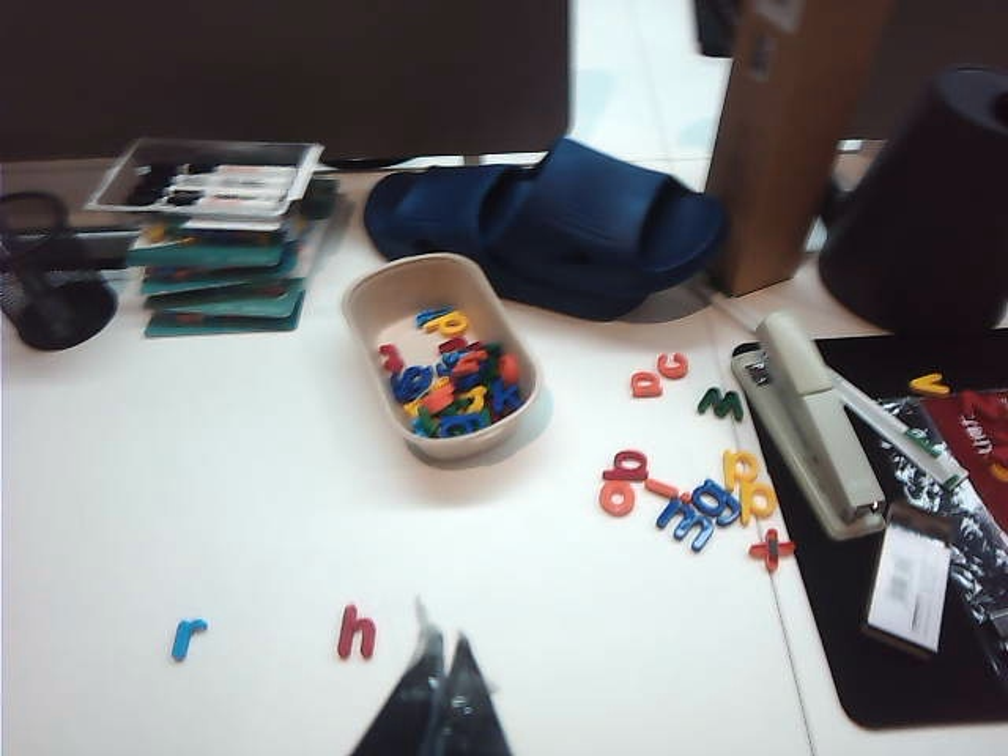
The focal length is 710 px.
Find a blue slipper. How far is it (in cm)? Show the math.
Pixel: (552, 219)
Endpoints: (518, 301), (571, 139)
Size in the image = sqrt((571 - 518)^2 + (301 - 139)^2) = 170 px
Actual size: about 13.7 cm
Distance = focal length * actual size / size in the image = 710 * 13.7 / 170 = 57.2 cm
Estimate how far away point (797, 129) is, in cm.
49.5
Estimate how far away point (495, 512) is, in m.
0.49
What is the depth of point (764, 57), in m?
0.47
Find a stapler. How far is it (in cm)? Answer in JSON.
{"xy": [811, 416], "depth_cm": 46.8}
